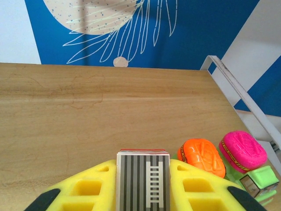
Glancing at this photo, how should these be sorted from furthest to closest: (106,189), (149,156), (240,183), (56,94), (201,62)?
(201,62)
(56,94)
(240,183)
(149,156)
(106,189)

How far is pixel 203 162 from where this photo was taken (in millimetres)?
106

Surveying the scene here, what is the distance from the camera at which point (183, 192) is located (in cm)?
6.1

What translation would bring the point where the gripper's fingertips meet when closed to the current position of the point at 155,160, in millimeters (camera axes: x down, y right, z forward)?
(-7, 6, -7)

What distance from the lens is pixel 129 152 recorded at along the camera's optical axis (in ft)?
0.303

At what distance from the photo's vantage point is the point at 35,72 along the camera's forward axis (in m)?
0.174

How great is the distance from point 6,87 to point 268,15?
430 mm

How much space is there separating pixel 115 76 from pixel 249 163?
0.489 feet

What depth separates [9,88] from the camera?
0.509 ft

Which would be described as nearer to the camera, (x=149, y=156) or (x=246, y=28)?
(x=149, y=156)

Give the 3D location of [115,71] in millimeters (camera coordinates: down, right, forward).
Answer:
(-40, -29, 202)

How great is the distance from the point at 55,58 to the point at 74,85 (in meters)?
0.281

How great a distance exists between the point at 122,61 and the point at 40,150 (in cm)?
31.5

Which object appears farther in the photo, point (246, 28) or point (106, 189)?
point (246, 28)

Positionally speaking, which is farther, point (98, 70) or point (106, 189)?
point (98, 70)

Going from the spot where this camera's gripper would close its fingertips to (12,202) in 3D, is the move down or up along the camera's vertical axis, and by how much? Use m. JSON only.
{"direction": "down", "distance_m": 0.023}

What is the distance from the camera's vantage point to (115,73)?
0.199 metres

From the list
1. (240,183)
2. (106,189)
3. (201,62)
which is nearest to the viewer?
(106,189)

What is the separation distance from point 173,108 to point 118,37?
0.248 m

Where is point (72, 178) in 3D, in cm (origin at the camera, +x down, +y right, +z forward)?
(3.1, -2.9, 7.2)

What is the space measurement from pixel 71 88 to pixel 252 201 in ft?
0.534

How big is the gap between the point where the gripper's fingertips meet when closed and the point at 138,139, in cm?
5.4

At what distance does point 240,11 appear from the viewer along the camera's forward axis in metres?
0.321

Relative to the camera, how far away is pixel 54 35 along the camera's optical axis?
14.26 inches

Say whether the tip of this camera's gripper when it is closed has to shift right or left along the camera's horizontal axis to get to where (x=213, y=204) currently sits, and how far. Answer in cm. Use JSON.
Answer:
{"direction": "right", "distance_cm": 2.3}

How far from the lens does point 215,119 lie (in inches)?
7.20

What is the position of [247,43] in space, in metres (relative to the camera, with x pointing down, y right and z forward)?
(-0.132, 0.230, 0.368)
